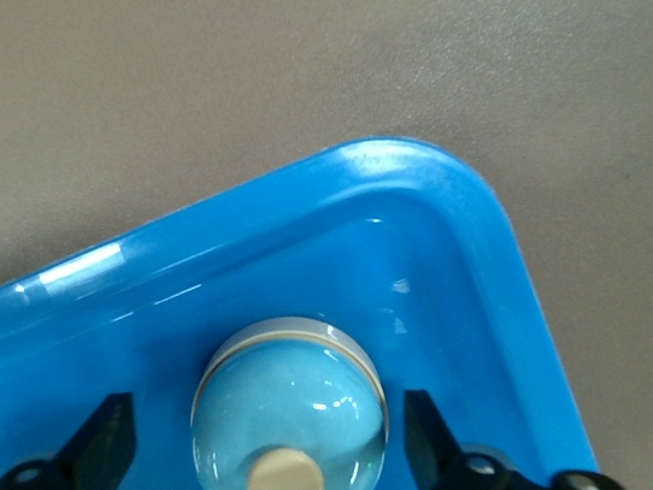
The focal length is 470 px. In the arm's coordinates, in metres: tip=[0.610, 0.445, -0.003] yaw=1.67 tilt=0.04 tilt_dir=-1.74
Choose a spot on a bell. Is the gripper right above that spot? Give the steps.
Bell: at (288, 420)
Where the gripper would land: (268, 400)
Gap right in the image ≈ 0.009 m
Gap up in the image ≈ 0.013 m (measured parallel to the ground, though from here the point appears below the landing spot)
Image right, in the arm's axes = (cos(yaw), sin(yaw)) = (cos(1.67), sin(1.67)) = (-0.099, 0.995)
Image up, in the arm's axes = (-sin(yaw), cos(yaw)) = (-0.995, -0.099)
Move = gap right × image right + gap up × image up = 0.009 × (-0.099, 0.995) + 0.013 × (-0.995, -0.099) = (-0.014, 0.008) m
Target = tip + move = (0.610, 0.445) + (-0.014, 0.008) = (0.596, 0.453) m
Distance to move = √((-0.014)² + 0.008²) = 0.016 m
Lined up (within 0.02 m)? 0.016 < 0.02, so yes
